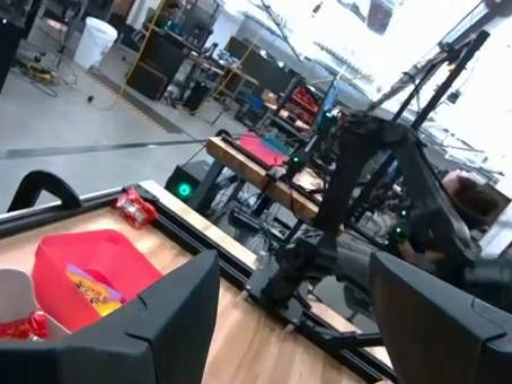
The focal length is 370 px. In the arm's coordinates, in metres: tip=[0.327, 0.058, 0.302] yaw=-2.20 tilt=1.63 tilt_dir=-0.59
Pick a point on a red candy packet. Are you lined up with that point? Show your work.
Red candy packet: pixel (28, 328)
Where the gripper would land, going straight down: below the picture
Gap right in the picture ~ -0.115 m
Gap up in the picture ~ 0.197 m
Picture right, in the arm's axes = (cos(yaw), sin(yaw)) = (cos(-2.20), sin(-2.20)) = (-0.589, -0.808)
Picture up, in the arm's axes = (-sin(yaw), cos(yaw)) = (0.808, -0.589)
Move = gap right * picture right + gap up * picture up = -0.115 * (-0.589, -0.808) + 0.197 * (0.808, -0.589) = (0.227, -0.023) m
Target = tip + move = (0.327, 0.058) + (0.227, -0.023) = (0.554, 0.035) m
Length of the move = sqrt(0.227**2 + (-0.023)**2) = 0.228 m
Lined up (within 0.02 m)? 0.228 >= 0.02, so no
